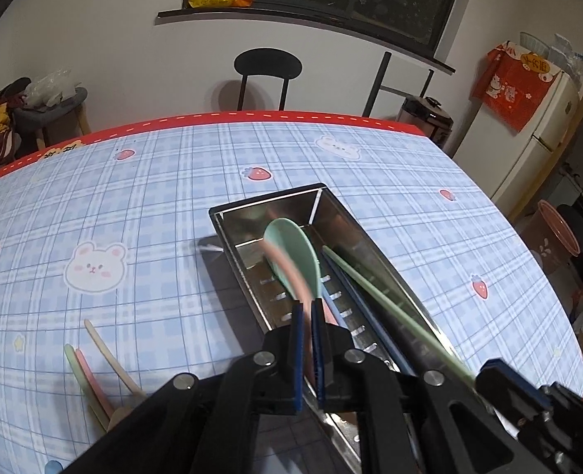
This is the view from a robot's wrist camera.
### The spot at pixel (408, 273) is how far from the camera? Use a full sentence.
From the viewpoint of this photo, the spot at pixel (408, 273) is 0.211 meters away.

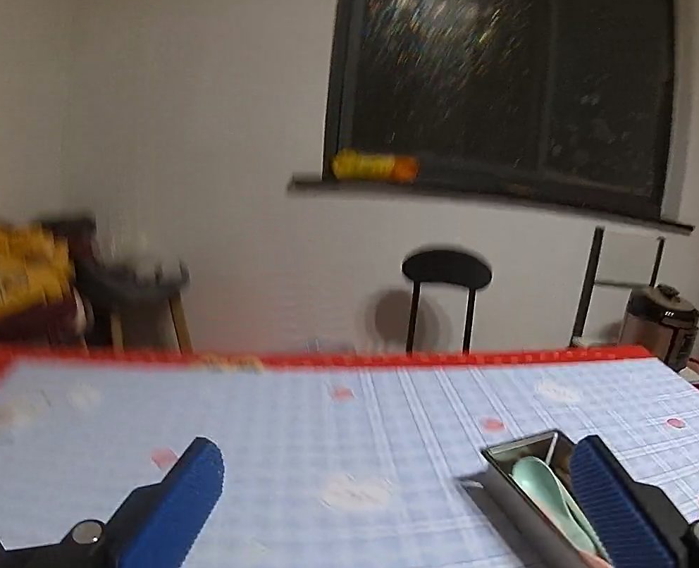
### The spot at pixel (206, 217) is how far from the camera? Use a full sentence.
From the viewpoint of this photo, the spot at pixel (206, 217) is 1.225 meters away.

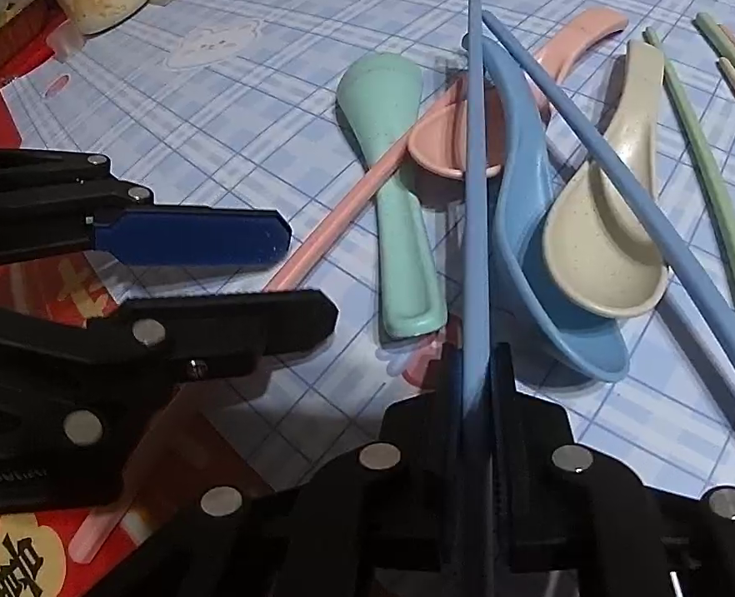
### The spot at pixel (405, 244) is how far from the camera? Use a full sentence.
From the viewpoint of this photo, the spot at pixel (405, 244) is 0.153 meters away.

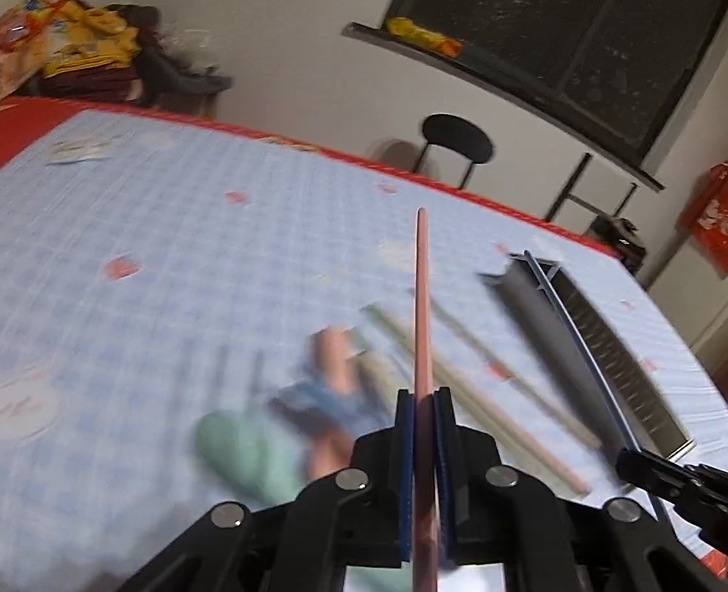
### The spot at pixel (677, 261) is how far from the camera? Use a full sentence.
From the viewpoint of this photo, the spot at pixel (677, 261) is 1.548 meters away.

